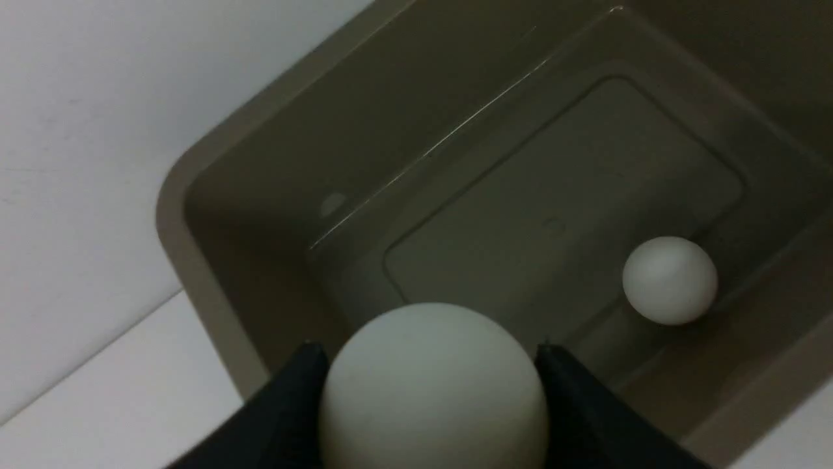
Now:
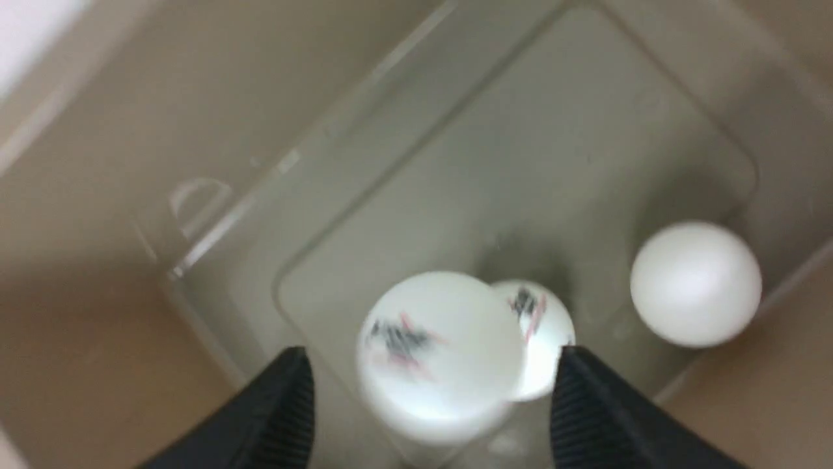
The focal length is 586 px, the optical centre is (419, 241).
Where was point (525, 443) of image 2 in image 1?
hidden
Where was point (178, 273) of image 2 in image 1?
[317, 247]
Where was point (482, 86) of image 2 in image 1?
[541, 129]
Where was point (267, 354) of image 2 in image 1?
[374, 304]
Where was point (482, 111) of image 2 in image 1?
[540, 145]
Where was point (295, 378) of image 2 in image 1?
on the gripper
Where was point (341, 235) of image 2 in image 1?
[435, 224]
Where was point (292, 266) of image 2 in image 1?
[398, 244]
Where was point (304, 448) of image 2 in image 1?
on the gripper
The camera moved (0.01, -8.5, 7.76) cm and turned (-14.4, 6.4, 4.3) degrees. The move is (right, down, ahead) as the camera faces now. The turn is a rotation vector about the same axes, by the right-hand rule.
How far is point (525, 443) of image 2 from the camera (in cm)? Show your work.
In image 1: hidden, so can't triangulate
Depth ~ 21.5 cm
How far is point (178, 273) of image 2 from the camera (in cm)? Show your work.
In image 1: (317, 247)
Lens distortion: small
Without the rotation = (317, 247) rotated by (14.4, -6.4, -4.3) degrees = (239, 106)
Disparity in y = 106 - 273 = -167 px
Pixels from centre = 106 - 241 = -135 px
Depth = (focal length * move down - pixels from centre * move ahead) / disparity = (586 * (-8.5) - (-135) * 7.76) / (-167) = (-4981 - (-1047.6)) / (-167) = -3933.4 / (-167) = 23.6 cm
